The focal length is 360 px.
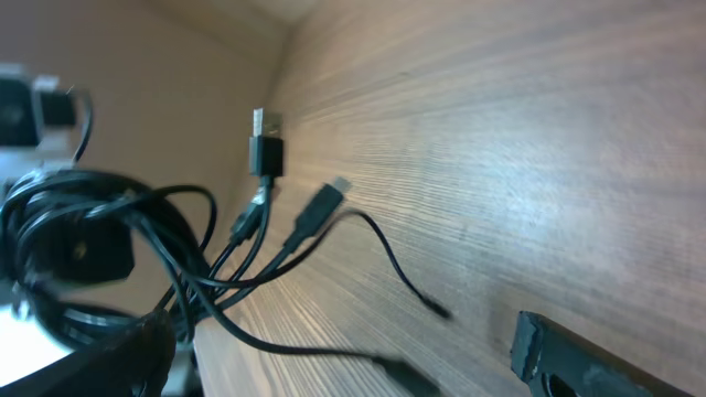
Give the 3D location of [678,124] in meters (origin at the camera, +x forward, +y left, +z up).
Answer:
(0.170, -0.158, 0.035)

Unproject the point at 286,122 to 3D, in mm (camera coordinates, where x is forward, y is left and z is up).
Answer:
(683, 120, 143)

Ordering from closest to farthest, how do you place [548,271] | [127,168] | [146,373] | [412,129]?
[146,373] → [548,271] → [412,129] → [127,168]

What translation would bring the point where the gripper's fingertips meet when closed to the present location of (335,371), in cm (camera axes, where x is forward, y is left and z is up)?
(24.3, 1.2, -12.9)

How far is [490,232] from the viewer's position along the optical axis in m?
0.241

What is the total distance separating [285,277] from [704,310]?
0.422m

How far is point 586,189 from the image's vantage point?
0.197 m

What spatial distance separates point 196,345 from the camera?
30.10 inches

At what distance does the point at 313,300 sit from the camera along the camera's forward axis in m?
0.408

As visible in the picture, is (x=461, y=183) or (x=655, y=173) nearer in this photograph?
(x=655, y=173)

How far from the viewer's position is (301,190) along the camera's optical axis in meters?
0.528

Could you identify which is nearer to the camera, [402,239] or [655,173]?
[655,173]

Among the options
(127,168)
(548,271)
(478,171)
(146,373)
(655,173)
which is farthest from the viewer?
(127,168)

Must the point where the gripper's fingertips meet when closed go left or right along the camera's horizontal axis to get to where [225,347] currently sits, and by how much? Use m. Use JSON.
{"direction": "left", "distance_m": 0.213}

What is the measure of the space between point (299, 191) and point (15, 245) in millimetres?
387

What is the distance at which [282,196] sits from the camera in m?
0.582

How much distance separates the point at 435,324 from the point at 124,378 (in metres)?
0.219

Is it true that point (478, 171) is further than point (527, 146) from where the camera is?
Yes

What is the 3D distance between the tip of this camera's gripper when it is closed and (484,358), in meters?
0.162

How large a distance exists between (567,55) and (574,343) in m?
0.220

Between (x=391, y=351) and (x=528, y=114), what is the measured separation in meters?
0.205

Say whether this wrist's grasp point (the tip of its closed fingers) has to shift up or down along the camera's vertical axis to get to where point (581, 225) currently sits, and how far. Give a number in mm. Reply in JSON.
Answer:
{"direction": "up", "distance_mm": 20}

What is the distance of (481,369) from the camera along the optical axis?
0.714 ft

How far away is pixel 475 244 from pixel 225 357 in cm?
51.9

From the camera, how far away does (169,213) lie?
0.537 ft

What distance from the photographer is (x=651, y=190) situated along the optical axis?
0.172 meters

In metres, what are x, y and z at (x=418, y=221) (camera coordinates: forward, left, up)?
(0.301, -0.058, -0.020)
